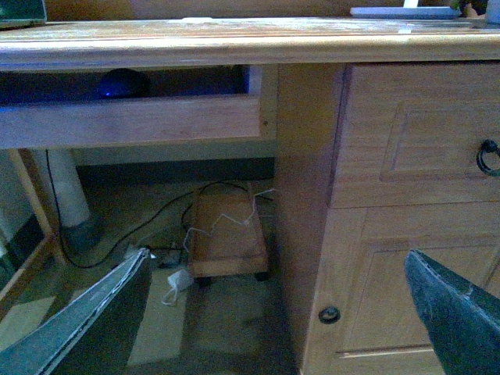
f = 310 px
How far should you strafe to line up with the dark handle at pixel x=487, y=155, in cm? Round it.

Right: 31 centimetres.

Along the gripper's pointing direction, would the dark handle at pixel x=487, y=155 lie beyond a 20 centimetres advance? Write 1 for yes and 0 for no.

1

